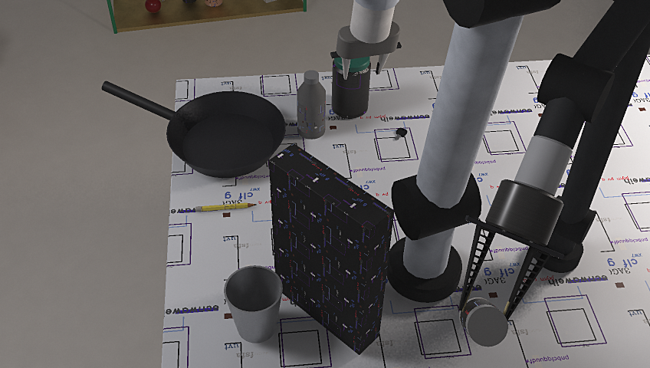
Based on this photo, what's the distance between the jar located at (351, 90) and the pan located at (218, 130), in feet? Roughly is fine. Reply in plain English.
A straight line from the jar located at (351, 90) to the pan located at (218, 130) would be 1 foot long.
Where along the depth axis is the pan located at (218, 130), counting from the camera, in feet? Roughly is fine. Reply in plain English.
Along the camera's viewing axis, the pan located at (218, 130) is 5 feet out.
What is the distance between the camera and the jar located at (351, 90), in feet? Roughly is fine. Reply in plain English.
The jar located at (351, 90) sits 5 feet from the camera.
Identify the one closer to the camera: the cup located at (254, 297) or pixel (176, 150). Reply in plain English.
Between the cup located at (254, 297) and pixel (176, 150), the one closer to the camera is the cup located at (254, 297).
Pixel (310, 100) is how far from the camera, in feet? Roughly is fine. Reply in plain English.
The camera's distance to pixel (310, 100) comes out to 5 feet.
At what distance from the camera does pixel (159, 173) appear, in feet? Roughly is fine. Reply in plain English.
From where the picture was taken, pixel (159, 173) is about 9 feet away.
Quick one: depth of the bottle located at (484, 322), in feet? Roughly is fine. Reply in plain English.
From the viewpoint of this photo, the bottle located at (484, 322) is 3 feet away.
